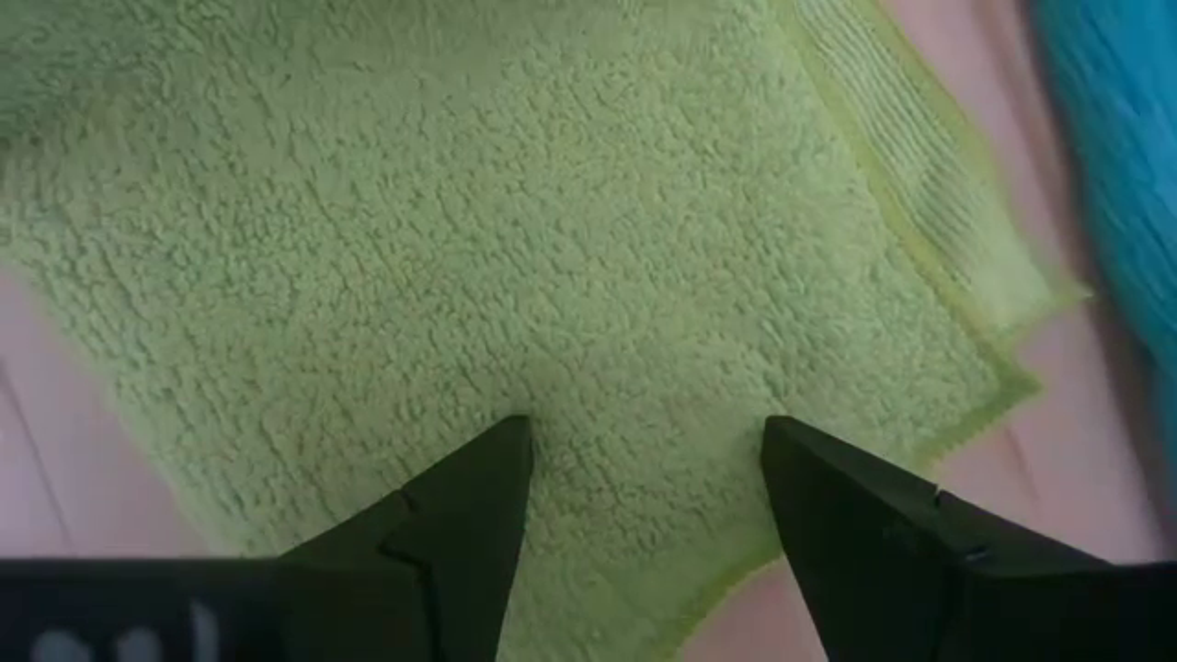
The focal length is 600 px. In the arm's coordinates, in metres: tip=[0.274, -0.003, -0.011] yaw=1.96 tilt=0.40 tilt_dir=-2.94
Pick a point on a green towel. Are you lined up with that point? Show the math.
Green towel: at (394, 221)
Where the gripper would land: (643, 432)
Gap right in the picture ≈ -0.047 m
Gap up in the picture ≈ 0.040 m
Picture right, in the arm's axes = (cos(yaw), sin(yaw)) = (cos(1.96), sin(1.96)) = (-0.379, 0.925)
Picture up, in the arm's axes = (-sin(yaw), cos(yaw)) = (-0.925, -0.379)
Move = gap right · picture right + gap up · picture up = -0.047 · (-0.379, 0.925) + 0.040 · (-0.925, -0.379) = (-0.019, -0.059) m
Goal = tip + move = (0.274, -0.003) + (-0.019, -0.059) = (0.255, -0.062) m
Length of the move = √((-0.019)² + (-0.059)²) = 0.062 m
Lined up (within 0.02 m)? 0.062 ≥ 0.02, so no
